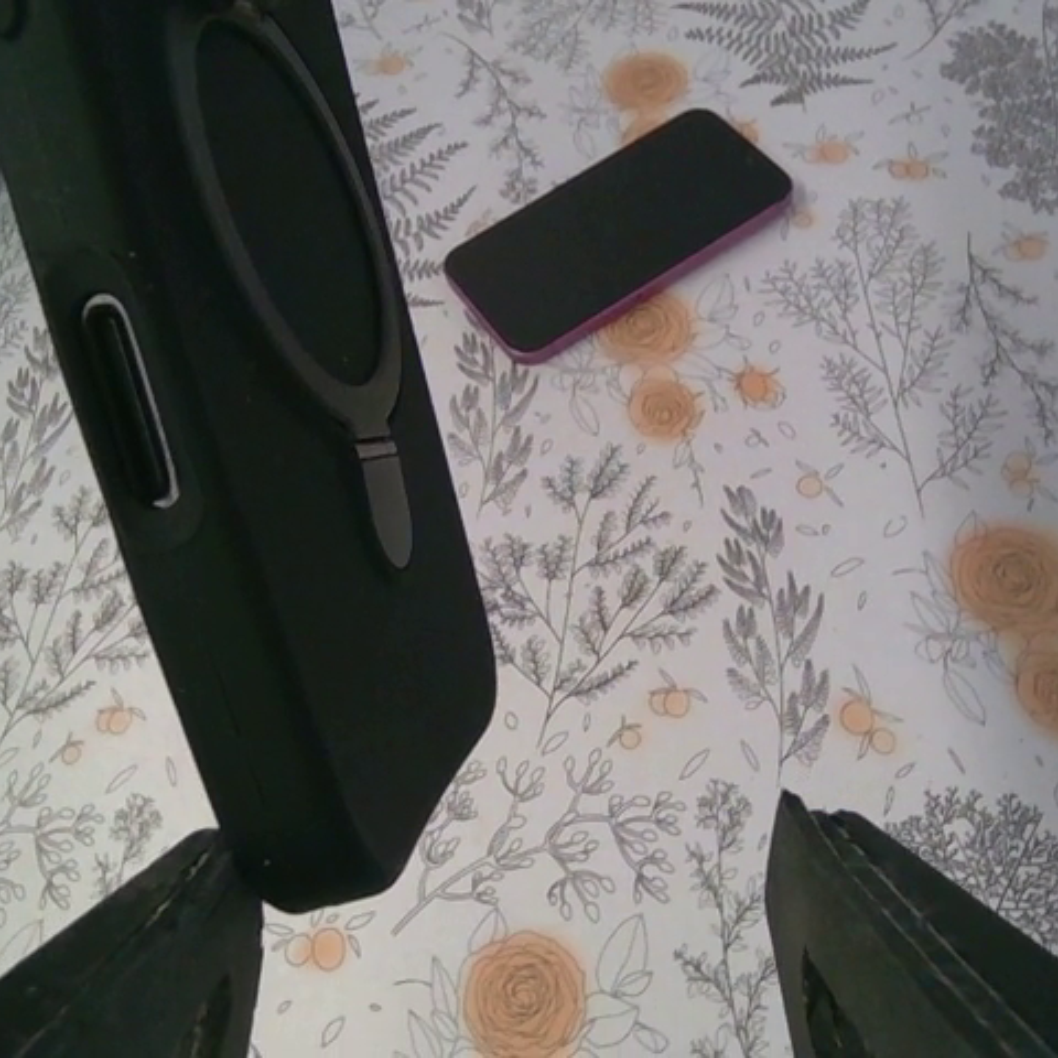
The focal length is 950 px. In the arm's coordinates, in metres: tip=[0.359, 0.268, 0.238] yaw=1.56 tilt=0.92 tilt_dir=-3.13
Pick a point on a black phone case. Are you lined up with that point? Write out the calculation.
Black phone case: pixel (170, 104)
Going straight down, the gripper lands at: (570, 972)
Gap right in the image ≈ -0.033 m
Gap up in the image ≈ 0.064 m
Image right, in the arm's axes = (cos(yaw), sin(yaw)) = (cos(1.56), sin(1.56)) = (0.011, 1.000)
Image up, in the arm's axes = (-sin(yaw), cos(yaw)) = (-1.000, 0.011)
Move = gap right × image right + gap up × image up = -0.033 × (0.011, 1.000) + 0.064 × (-1.000, 0.011) = (-0.064, -0.032) m
New position = tip + move = (0.359, 0.268) + (-0.064, -0.032) = (0.295, 0.236) m
Length of the move = √((-0.064)² + (-0.032)²) = 0.072 m
Lined up (within 0.02 m)? 0.072 ≥ 0.02, so no
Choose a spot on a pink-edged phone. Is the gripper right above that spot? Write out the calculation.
Pink-edged phone: pixel (688, 188)
Going straight down, the gripper lands at: (570, 972)
Gap right in the image ≈ 0.058 m
Gap up in the image ≈ 0.314 m
Image right, in the arm's axes = (cos(yaw), sin(yaw)) = (cos(1.56), sin(1.56)) = (0.011, 1.000)
Image up, in the arm's axes = (-sin(yaw), cos(yaw)) = (-1.000, 0.011)
Move = gap right × image right + gap up × image up = 0.058 × (0.011, 1.000) + 0.314 × (-1.000, 0.011) = (-0.313, 0.061) m
New position = tip + move = (0.359, 0.268) + (-0.313, 0.061) = (0.046, 0.329) m
Length of the move = √((-0.313)² + 0.061²) = 0.319 m
Lined up (within 0.02 m)? 0.319 ≥ 0.02, so no
